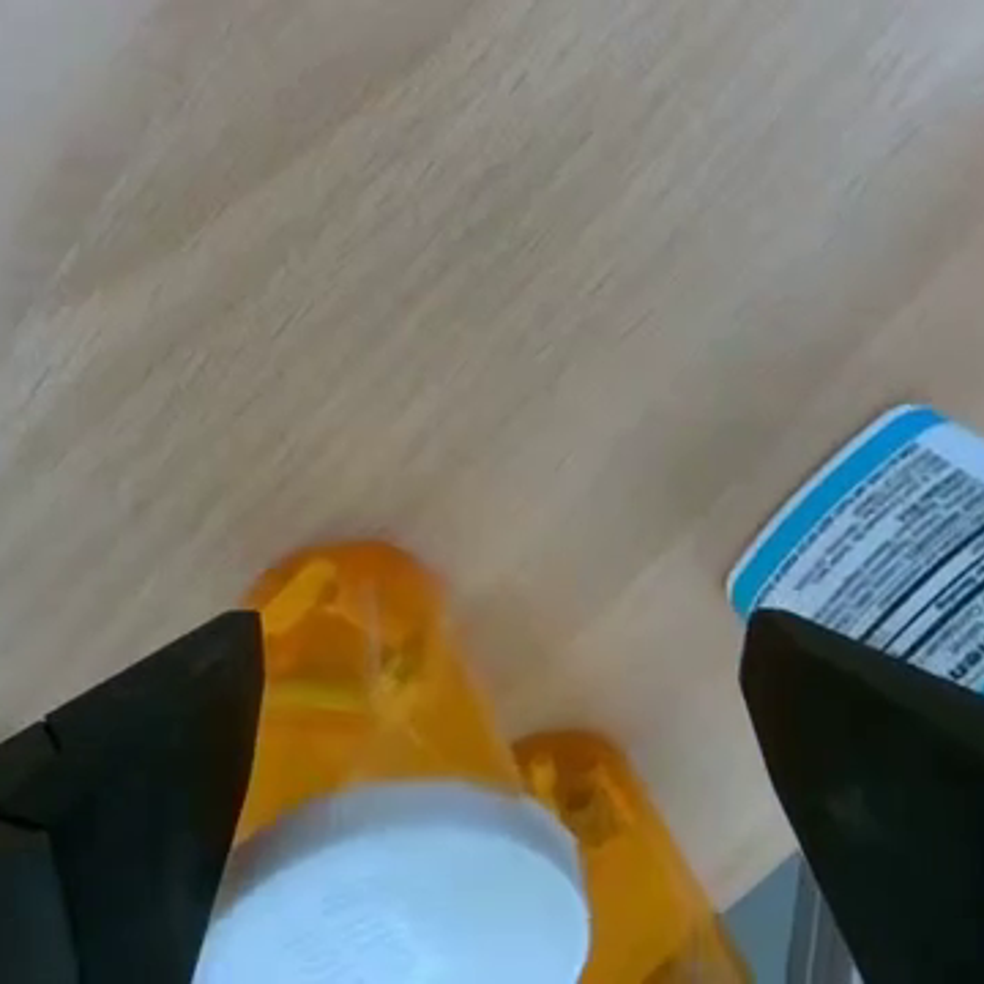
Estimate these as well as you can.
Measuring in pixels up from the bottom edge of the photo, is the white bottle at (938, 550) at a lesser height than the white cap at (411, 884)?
No.
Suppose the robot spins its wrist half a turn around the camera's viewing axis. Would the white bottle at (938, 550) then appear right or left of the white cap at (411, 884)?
Left.
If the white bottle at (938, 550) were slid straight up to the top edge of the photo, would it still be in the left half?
No.
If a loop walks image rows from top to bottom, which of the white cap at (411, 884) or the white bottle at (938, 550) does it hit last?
The white cap.
